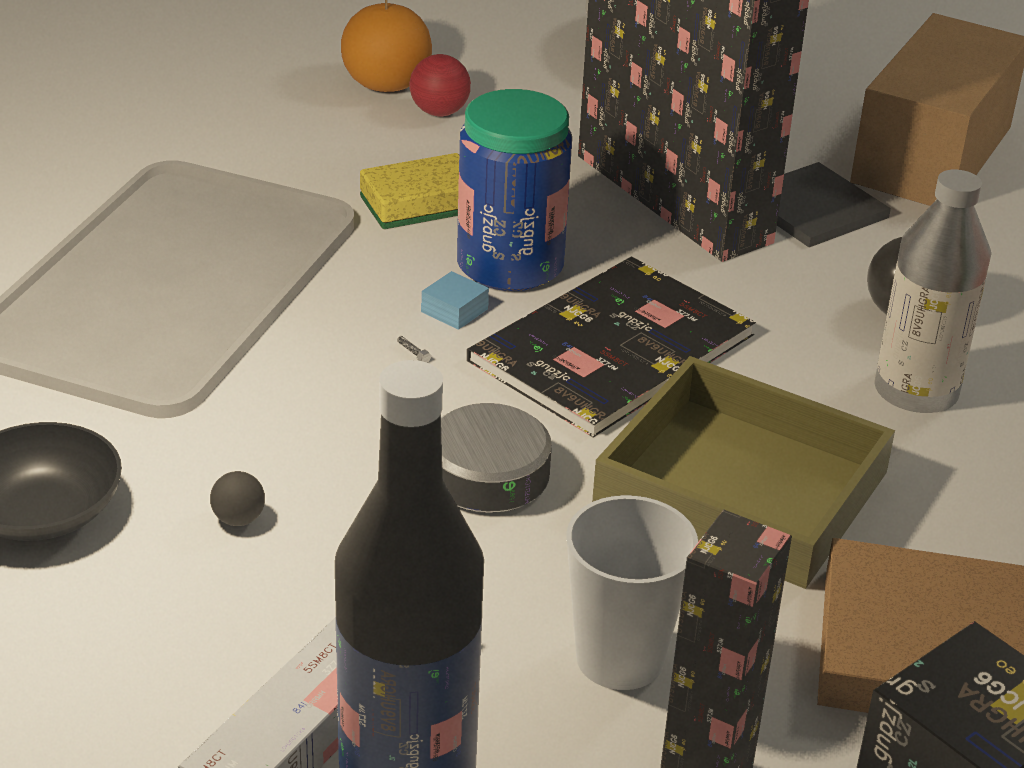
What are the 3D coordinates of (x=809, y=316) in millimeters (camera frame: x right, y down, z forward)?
(233, -53, 1481)

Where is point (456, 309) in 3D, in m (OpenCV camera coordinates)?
(-0.042, -0.057, 1.438)

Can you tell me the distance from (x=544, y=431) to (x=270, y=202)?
40.9 centimetres

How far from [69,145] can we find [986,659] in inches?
40.29

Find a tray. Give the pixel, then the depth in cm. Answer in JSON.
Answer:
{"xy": [166, 287], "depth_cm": 147.3}

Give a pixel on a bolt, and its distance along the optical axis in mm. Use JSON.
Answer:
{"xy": [415, 349], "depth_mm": 1413}

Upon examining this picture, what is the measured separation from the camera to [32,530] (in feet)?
3.935

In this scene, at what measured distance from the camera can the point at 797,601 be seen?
1.218 m

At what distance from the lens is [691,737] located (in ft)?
3.425

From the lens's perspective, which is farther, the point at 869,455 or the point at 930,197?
the point at 930,197

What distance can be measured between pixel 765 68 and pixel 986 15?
584mm

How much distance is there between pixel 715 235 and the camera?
153.4 cm

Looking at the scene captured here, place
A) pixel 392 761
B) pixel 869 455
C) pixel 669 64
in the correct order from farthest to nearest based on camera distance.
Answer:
pixel 669 64, pixel 869 455, pixel 392 761

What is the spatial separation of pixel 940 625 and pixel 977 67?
64.9cm

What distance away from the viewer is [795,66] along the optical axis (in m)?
1.465

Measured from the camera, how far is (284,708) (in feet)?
3.530

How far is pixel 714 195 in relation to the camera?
1518mm

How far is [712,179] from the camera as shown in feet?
4.965

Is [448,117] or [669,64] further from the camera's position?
[448,117]
